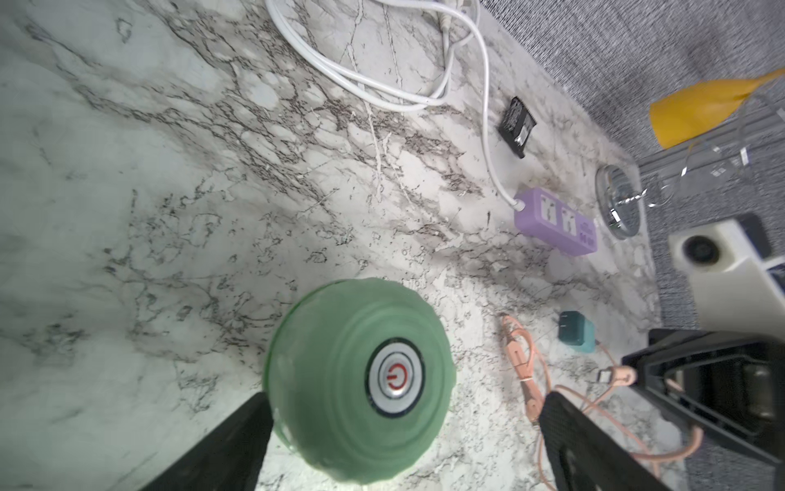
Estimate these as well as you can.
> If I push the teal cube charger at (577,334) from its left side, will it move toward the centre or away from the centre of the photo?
away from the centre
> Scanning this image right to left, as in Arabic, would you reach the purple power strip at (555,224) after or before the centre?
before
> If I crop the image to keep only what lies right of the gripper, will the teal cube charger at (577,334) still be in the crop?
yes
